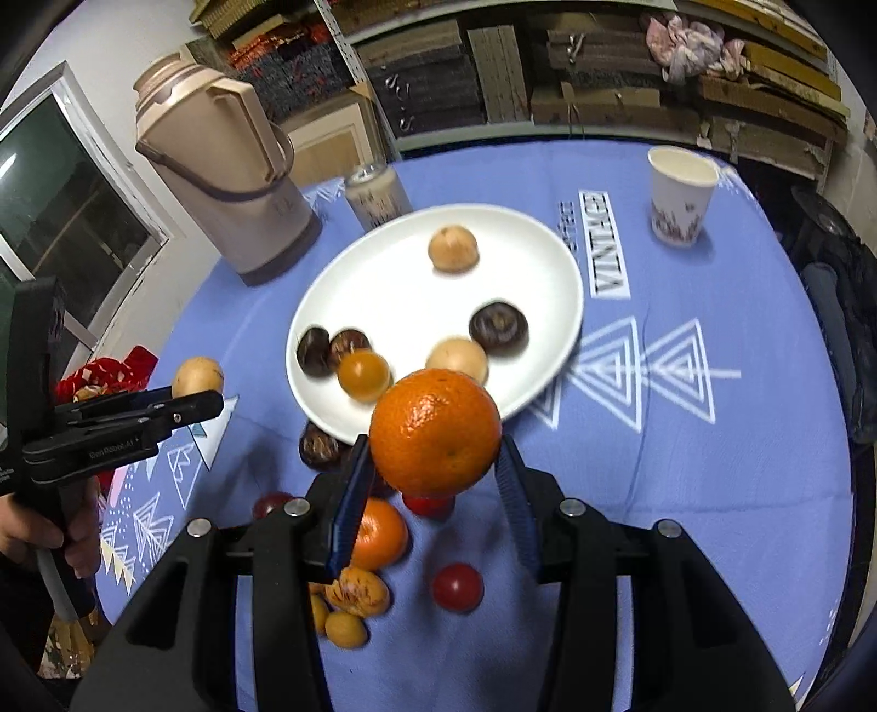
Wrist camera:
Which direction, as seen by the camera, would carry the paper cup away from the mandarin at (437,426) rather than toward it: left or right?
right
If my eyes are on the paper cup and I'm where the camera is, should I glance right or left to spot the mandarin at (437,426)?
left
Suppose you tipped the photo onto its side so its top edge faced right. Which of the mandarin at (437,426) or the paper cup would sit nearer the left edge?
the mandarin
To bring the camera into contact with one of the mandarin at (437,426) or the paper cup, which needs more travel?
the paper cup
